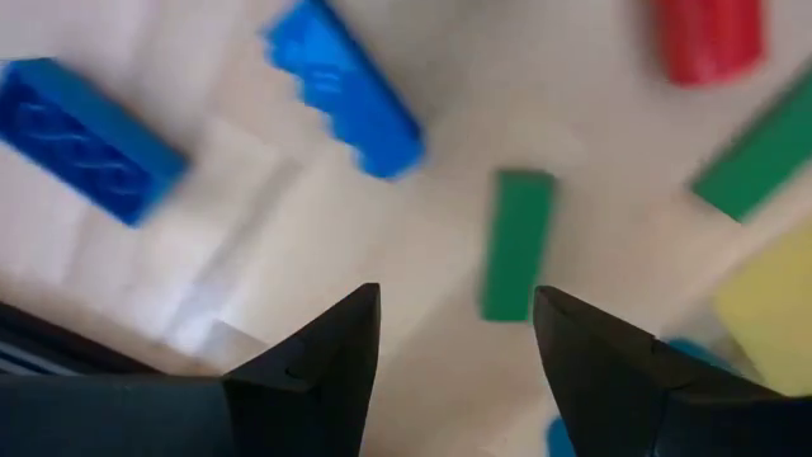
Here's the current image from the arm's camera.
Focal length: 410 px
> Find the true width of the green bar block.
25 mm
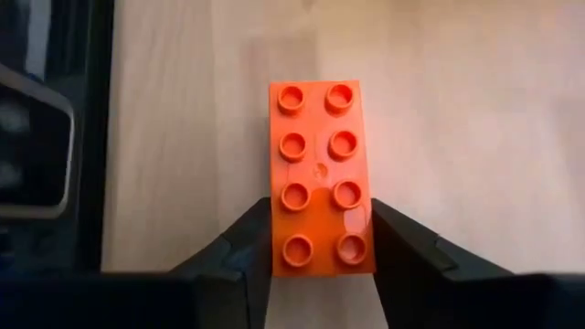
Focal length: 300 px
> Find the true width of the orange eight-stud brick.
31 mm
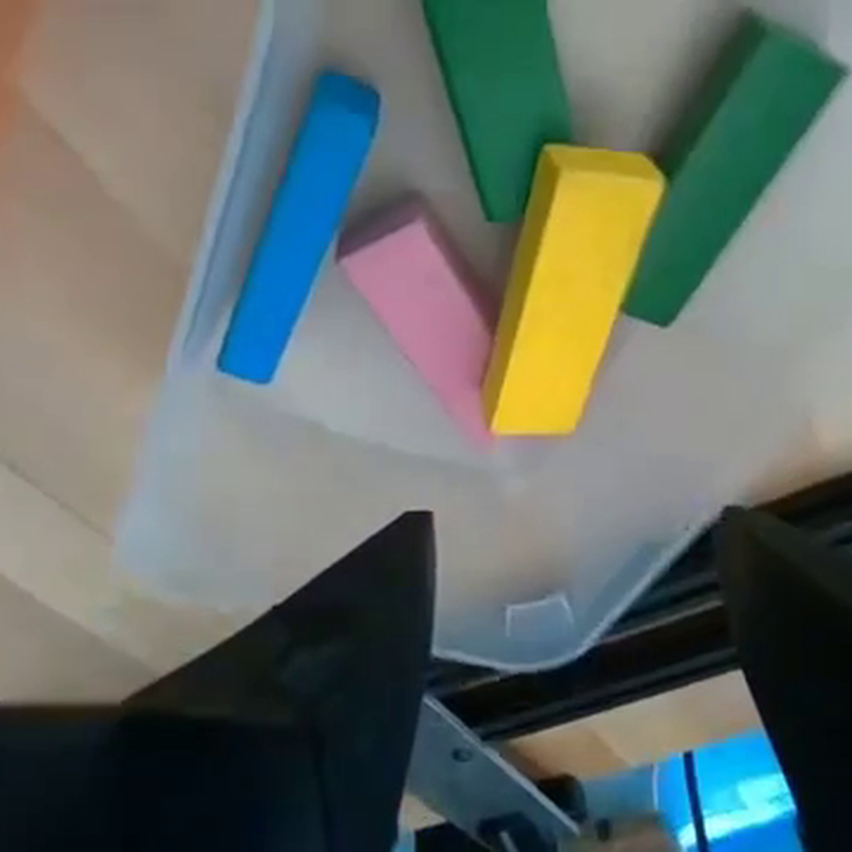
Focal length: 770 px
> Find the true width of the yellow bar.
29 mm
